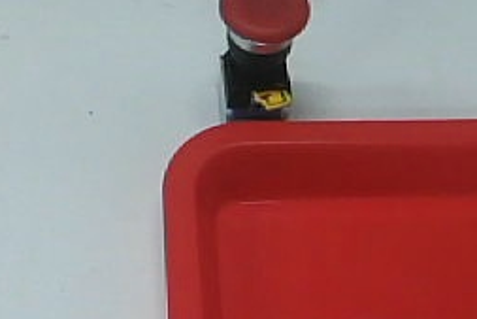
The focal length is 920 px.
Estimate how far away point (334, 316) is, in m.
0.396
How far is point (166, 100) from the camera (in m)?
0.451
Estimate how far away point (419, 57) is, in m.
0.484
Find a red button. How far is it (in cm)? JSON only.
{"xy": [264, 6], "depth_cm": 38.7}
